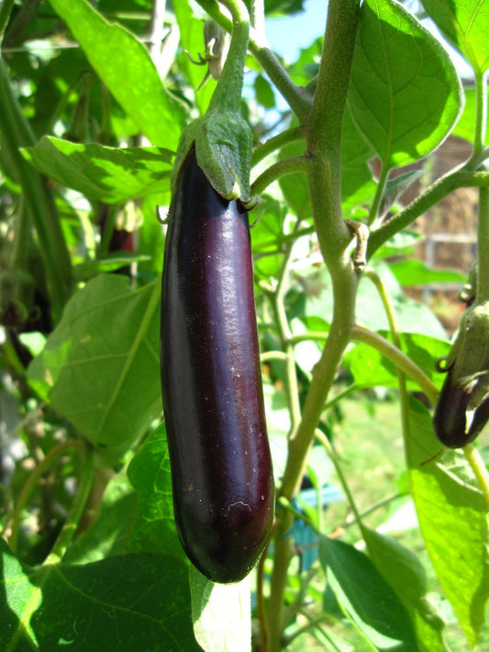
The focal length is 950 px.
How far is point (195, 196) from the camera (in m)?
0.394
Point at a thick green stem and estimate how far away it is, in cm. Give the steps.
Location: (396, 359)
Edge pixels: (355, 326), (438, 393)
Size in the image = √((438 - 355)² + (393 - 326)²) = 107 px
True size ≈ 5.8 cm
Depth = focal length × true size / size in the image = 950 × 5.8 / 107 = 51.5 cm
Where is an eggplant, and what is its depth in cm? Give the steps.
Location: (212, 381)
Edge pixels: (194, 147), (227, 580)
Size in the image = √((227 - 194)² + (580 - 147)²) = 434 px
True size ≈ 17.7 cm
Depth = focal length × true size / size in the image = 950 × 17.7 / 434 = 38.7 cm
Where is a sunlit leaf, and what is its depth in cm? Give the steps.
Location: (104, 364)
Edge pixels: (98, 452), (113, 274)
Size in the image = √((113 - 98)² + (452 - 274)²) = 179 px
True size ≈ 11.3 cm
Depth = focal length × true size / size in the image = 950 × 11.3 / 179 = 60.0 cm
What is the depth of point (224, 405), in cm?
38.0
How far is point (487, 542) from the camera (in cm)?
52.4
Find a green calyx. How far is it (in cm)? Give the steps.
Location: (223, 128)
Edge pixels: (216, 191), (236, 20)
Size in the image = √((236 - 216)² + (191 - 20)²) = 172 px
True size ≈ 7.3 cm
Depth = focal length × true size / size in the image = 950 × 7.3 / 172 = 40.3 cm
